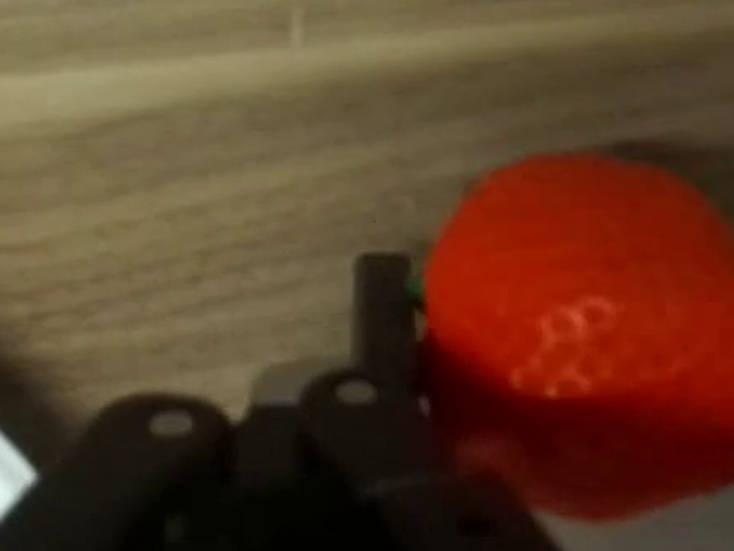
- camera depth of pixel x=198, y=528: 11.4cm.
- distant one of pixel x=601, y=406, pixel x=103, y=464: Pixel x=601, y=406.
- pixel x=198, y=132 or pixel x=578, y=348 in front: Pixel x=578, y=348.
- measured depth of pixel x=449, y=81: 17.3cm.
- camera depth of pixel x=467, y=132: 17.6cm.
